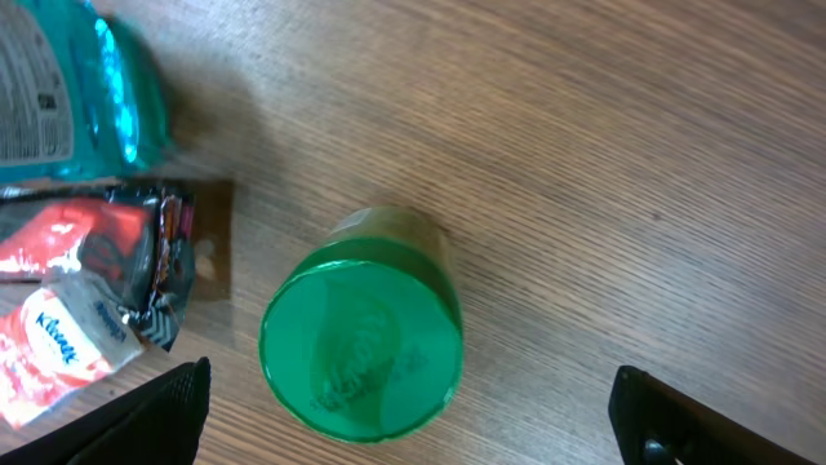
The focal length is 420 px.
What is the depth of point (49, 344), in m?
0.20
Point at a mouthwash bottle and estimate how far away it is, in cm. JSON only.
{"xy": [65, 91], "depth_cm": 16.0}
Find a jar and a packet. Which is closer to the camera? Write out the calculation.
Jar: pixel (363, 339), depth ≈ 13.0 cm
Packet: pixel (97, 252), depth ≈ 19.8 cm
Depths: 13.0 < 19.8
Closer: jar
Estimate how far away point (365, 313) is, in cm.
12.8
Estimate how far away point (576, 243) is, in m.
0.20
